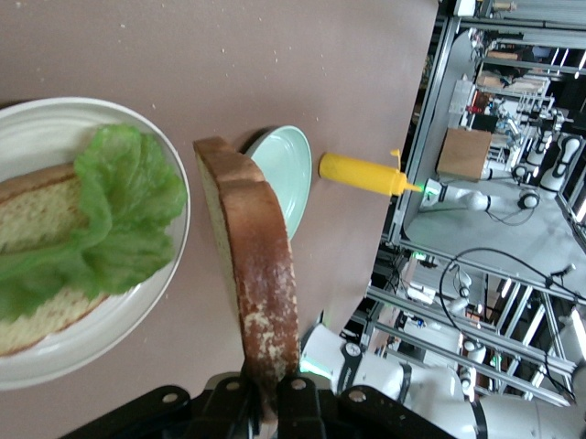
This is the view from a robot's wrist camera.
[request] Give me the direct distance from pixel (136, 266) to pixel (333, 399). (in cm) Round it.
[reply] ~21 cm
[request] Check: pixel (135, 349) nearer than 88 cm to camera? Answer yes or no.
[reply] Yes
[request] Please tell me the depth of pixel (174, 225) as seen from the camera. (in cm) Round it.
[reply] It's 33 cm away.
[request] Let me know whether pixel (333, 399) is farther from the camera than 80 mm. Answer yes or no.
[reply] Yes
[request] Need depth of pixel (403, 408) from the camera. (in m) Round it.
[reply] Its depth is about 0.10 m.
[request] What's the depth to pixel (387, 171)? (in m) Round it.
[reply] 0.63 m.
